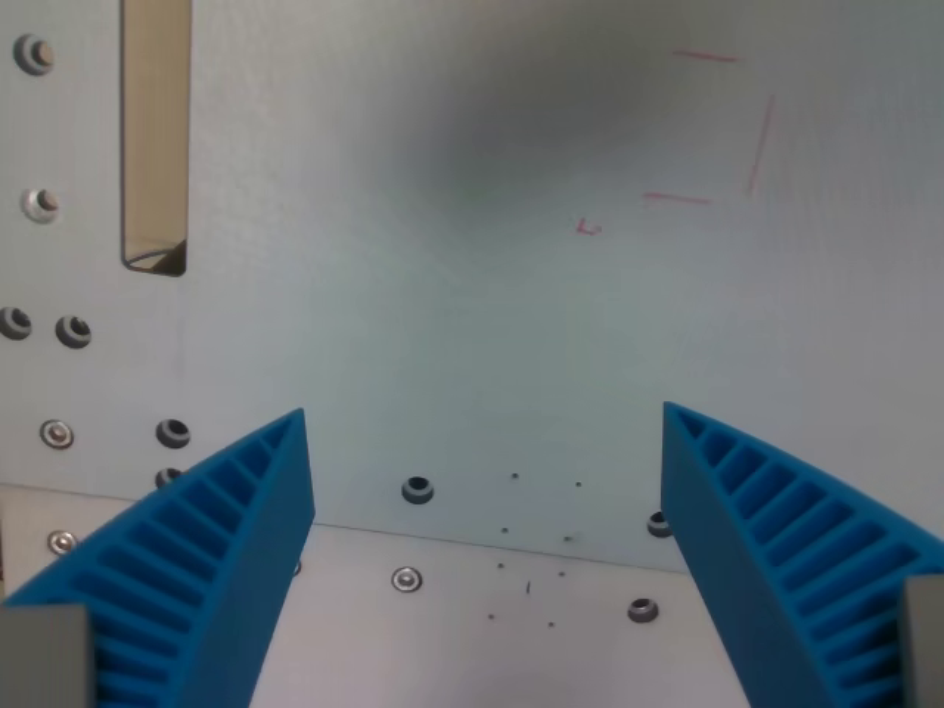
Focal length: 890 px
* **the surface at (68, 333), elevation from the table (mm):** 0
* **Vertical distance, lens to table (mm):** 434
